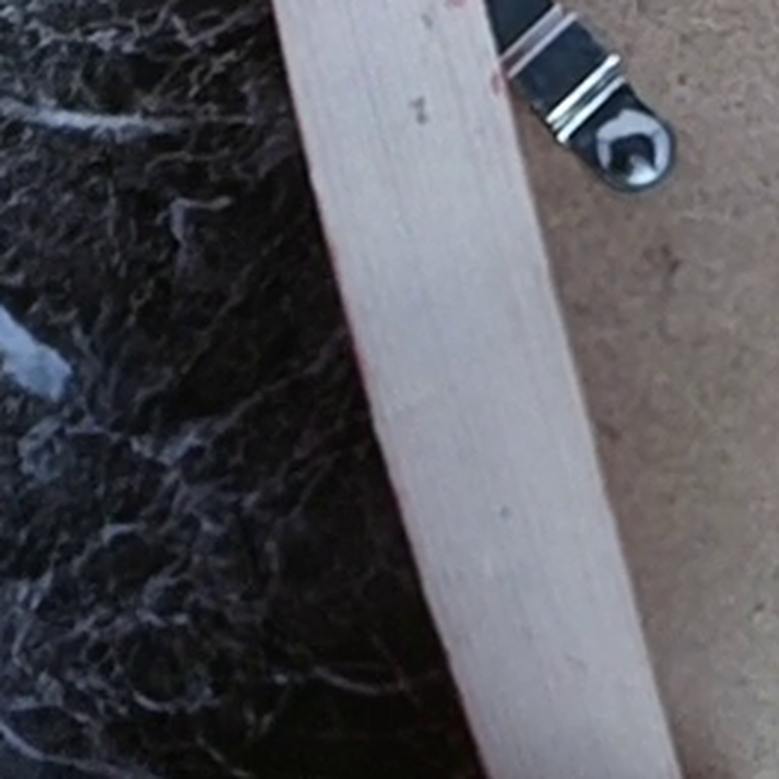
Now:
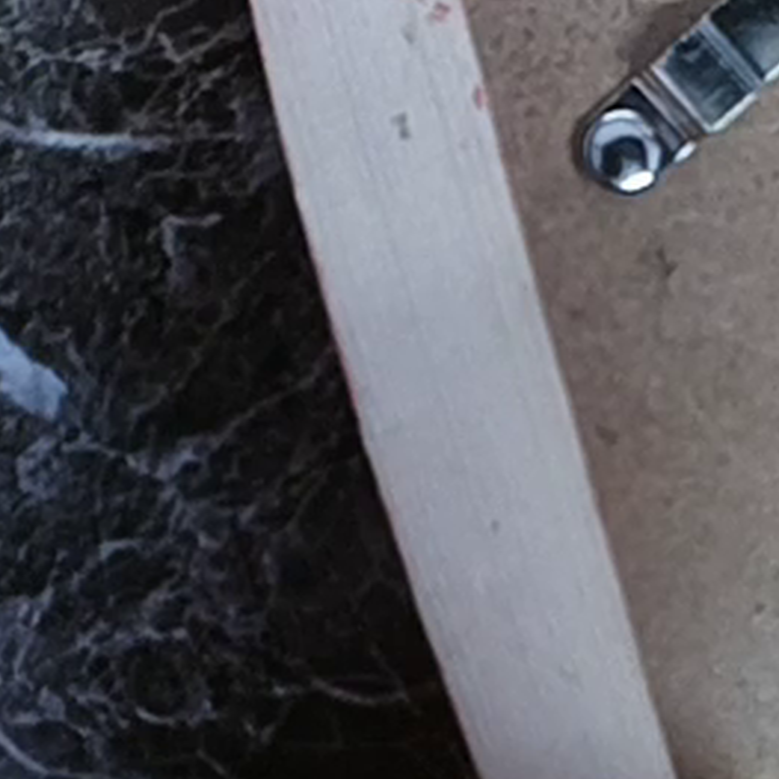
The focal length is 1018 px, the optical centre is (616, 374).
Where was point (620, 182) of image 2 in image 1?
[626, 178]
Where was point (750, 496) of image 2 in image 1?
[756, 489]
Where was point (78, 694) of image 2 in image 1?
[77, 679]
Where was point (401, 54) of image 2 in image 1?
[419, 39]
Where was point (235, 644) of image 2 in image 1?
[236, 630]
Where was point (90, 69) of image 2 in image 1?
[101, 50]
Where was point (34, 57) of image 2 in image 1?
[45, 37]
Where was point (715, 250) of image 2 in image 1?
[725, 243]
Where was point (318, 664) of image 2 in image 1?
[319, 652]
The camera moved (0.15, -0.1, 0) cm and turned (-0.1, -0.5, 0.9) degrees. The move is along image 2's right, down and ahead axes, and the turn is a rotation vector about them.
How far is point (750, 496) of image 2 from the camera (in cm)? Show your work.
Same point in image 1: (756, 489)
Lens distortion: small
Without the rotation = (756, 489) rotated by (0.1, 0.5, -0.9) degrees = (767, 485)
Disparity in x = 767 - 750 = 17 px
Pixels from centre = 767 - 616 = 151 px
Depth = (focal length * move right - pixels from centre * move ahead) / disparity = (1018 * 0.15 - 151 * 0) / 17 = (152.7 - 0) / 17 = 152.7 / 17 = 9.0 cm
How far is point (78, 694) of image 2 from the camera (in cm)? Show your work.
Same point in image 1: (77, 679)
Lens distortion: too large to triangulate
Depth ≈ 8.5 cm
